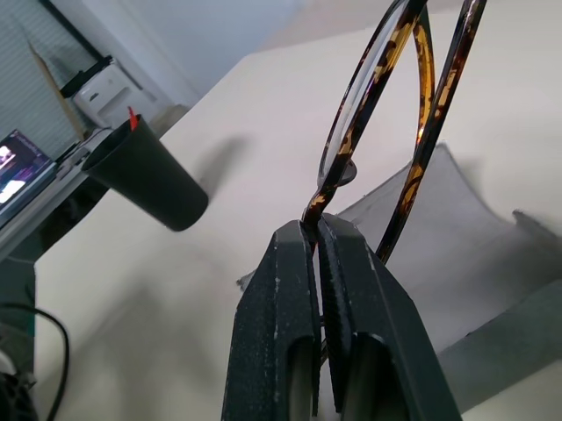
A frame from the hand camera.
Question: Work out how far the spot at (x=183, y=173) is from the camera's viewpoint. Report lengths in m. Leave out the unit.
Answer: 0.382

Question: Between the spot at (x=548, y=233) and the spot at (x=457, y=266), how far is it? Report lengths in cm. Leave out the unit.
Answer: 4.3

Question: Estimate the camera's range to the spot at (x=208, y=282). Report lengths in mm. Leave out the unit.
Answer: 306

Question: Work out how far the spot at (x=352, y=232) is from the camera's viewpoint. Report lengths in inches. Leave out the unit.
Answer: 3.2

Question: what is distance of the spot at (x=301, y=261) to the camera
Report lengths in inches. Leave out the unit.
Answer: 2.8

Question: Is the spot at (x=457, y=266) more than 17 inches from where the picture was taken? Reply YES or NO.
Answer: NO

